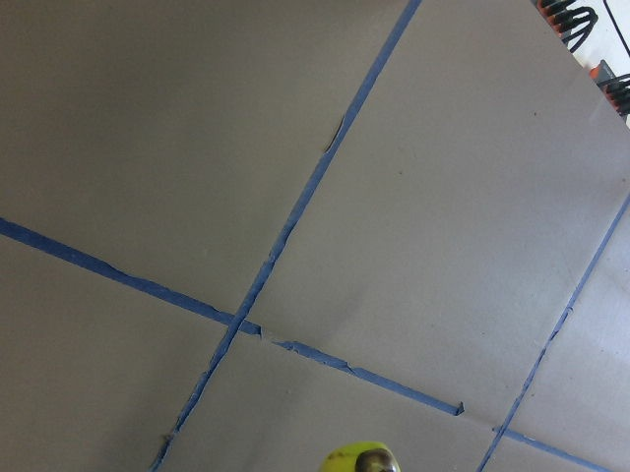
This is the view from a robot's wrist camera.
lens-to-point at x=276, y=357 distance (inches):
16
depth at the point at x=281, y=188 (inches):
15
depth of the point at x=168, y=156 (inches):
13
